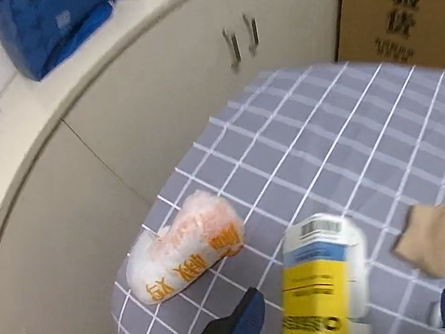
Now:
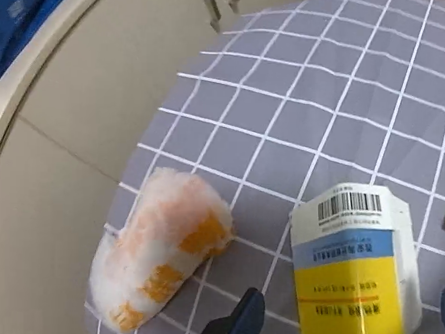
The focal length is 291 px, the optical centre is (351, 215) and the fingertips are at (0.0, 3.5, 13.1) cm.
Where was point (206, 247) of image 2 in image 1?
[225, 247]
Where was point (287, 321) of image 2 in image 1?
[275, 306]
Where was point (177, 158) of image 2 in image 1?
[205, 184]
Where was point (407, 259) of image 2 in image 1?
[358, 270]
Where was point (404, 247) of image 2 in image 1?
[358, 261]
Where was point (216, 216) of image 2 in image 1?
[235, 227]
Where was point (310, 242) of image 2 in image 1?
[294, 250]
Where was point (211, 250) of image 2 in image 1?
[228, 250]
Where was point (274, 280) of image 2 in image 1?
[268, 277]
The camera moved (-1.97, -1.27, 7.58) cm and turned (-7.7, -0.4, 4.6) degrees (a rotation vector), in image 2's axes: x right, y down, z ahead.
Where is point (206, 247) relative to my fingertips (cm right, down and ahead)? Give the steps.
In image 1: (225, 247)
Lens distortion: significant, but it mostly cancels in the depth
Corrected for the turn = (225, 247) rotated by (7.7, 0.4, -4.6) degrees = (230, 218)
Parallax in y = 218 − 247 = -29 px
Pixels from centre = 218 − 215 = 3 px
Depth = (focal length × move down − pixels from centre × move ahead) / parallax = (291 × (-1.27) − 3 × 7.58) / (-29) = (-369.57 − 22.74) / (-29) = -392.31 / (-29) = 13.5 cm
Right of the camera ≈ -7.4 cm
Down from the camera ≈ 1.6 cm
From the fingertips = (right, down, depth) − fingertips = (-7.4, 1.6, 13.5) − (0.0, 3.5, 13.1) = (-7.4, -1.9, 0.4) cm
If I closed now, would that point be between the fingertips? no
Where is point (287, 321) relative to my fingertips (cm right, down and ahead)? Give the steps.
In image 1: (275, 306)
Lens distortion: small
Corrected for the turn = (275, 306) rotated by (7.7, 0.4, -4.6) degrees = (285, 270)
Parallax in y = 270 − 321 = -51 px
Pixels from centre = 270 − 215 = 55 px
Depth = (focal length × move down − pixels from centre × move ahead) / parallax = (291 × (-1.27) − 55 × 7.58) / (-51) = (-369.57 − 416.9) / (-51) = -786.47 / (-51) = 15.4 cm
Right of the camera ≈ -3.6 cm
Down from the camera ≈ 6.0 cm
From the fingertips = (right, down, depth) − fingertips = (-3.6, 6.0, 15.4) − (0.0, 3.5, 13.1) = (-3.6, 2.5, 2.3) cm
If I closed now, would that point be between the fingertips? no
